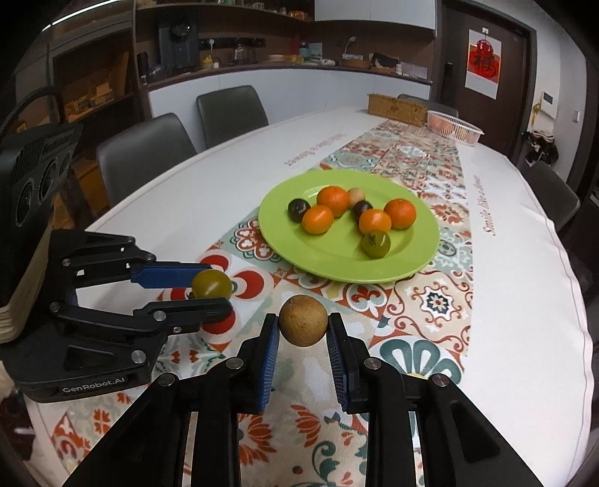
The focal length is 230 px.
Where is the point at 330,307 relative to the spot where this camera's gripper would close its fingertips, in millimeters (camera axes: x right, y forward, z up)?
(23, 71, -7)

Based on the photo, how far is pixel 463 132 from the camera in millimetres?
660

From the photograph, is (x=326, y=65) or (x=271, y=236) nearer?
(x=271, y=236)

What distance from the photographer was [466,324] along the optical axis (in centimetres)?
17.8

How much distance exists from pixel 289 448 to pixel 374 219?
0.227m

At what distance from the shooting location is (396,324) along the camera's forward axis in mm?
186

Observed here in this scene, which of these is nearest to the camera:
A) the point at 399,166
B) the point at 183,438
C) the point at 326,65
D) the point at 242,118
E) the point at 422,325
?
the point at 183,438

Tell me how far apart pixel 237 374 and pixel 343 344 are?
0.044 m

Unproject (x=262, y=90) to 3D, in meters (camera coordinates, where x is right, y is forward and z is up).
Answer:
(-0.242, 1.107, 1.010)

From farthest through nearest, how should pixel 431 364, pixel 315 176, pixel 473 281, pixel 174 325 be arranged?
pixel 315 176, pixel 473 281, pixel 431 364, pixel 174 325

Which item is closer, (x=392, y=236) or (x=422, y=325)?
(x=422, y=325)

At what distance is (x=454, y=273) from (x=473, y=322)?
0.215ft

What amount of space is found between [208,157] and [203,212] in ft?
0.821

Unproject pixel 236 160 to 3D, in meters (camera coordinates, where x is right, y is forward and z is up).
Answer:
(-0.142, 0.447, 0.207)

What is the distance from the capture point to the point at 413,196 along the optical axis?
29.6cm

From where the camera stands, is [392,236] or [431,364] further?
[392,236]

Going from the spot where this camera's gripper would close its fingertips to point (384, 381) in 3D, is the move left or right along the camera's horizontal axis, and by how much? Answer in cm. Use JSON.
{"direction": "right", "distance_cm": 2.6}

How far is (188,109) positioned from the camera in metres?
0.802

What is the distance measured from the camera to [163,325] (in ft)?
0.320

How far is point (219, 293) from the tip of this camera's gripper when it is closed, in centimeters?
5.6

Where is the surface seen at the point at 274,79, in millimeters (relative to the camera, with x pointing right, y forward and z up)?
(-181, 1134, 1133)

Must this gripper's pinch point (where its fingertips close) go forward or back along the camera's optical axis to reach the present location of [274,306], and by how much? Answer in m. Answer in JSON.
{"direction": "forward", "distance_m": 0.073}

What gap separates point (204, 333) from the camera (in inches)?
7.12

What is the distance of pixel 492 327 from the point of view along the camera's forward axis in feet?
0.562

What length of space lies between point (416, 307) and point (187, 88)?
3.830ft

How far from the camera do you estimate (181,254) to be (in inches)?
9.82

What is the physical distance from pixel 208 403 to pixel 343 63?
2.363 meters
